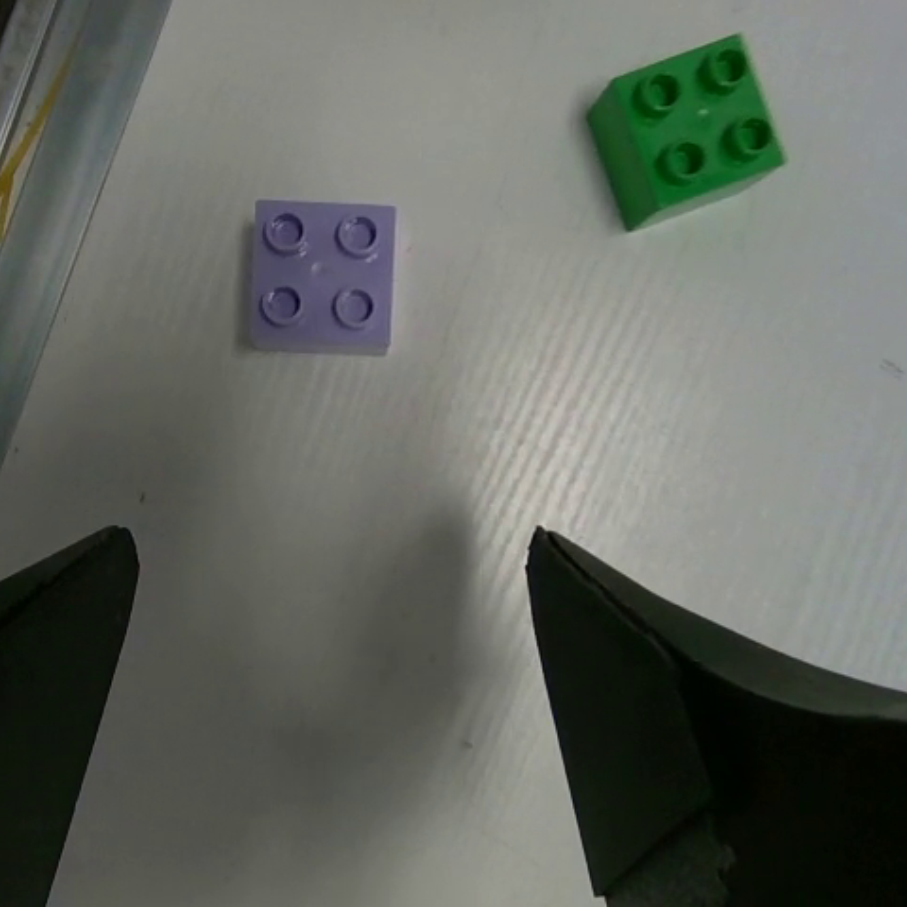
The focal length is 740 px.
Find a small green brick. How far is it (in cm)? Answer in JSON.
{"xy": [683, 123], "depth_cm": 16.4}
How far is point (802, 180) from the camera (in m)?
0.183
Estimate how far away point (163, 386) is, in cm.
18.2
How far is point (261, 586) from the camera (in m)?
0.184
